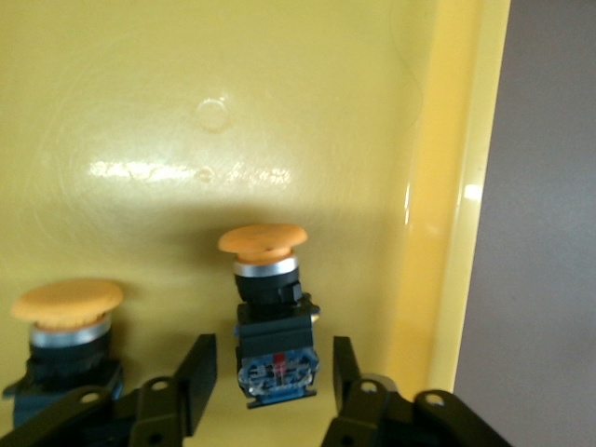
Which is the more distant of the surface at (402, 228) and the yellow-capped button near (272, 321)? In this photo, of the surface at (402, 228) and the yellow-capped button near (272, 321), the more distant one is the surface at (402, 228).
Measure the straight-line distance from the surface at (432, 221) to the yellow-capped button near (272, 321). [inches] As the crow flies, the surface at (432, 221) to the yellow-capped button near (272, 321) is 3.9 in.
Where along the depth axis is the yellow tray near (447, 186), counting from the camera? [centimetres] The camera is separated from the yellow tray near (447, 186) by 18.5 cm.
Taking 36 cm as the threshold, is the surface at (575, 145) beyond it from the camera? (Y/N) N
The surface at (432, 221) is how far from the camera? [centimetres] The surface at (432, 221) sits 19.0 cm from the camera.
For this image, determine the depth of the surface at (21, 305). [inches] Looking through the camera, the surface at (21, 305) is about 5.6 in away.
